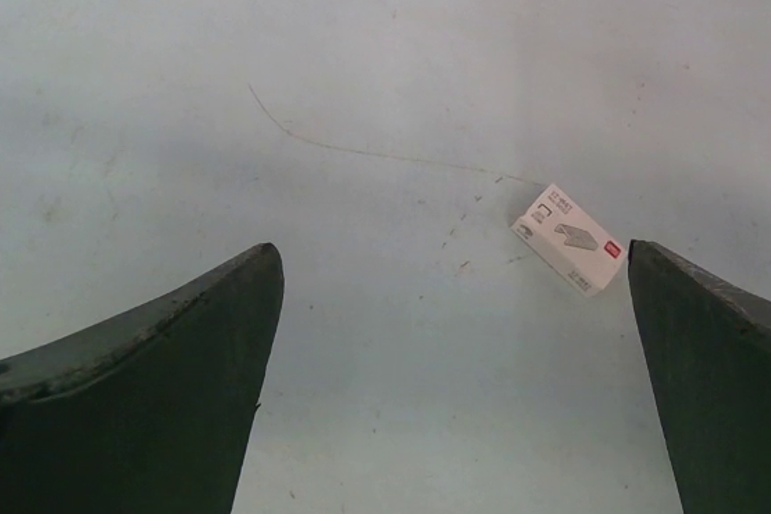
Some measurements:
Check: the small white box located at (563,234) lies to the left of the end effector? Answer yes or no.
Answer:
no
how far do the fingers have to go forward to get to the small white box
No need to be exact. Write numbers in words.
Answer:
nine centimetres
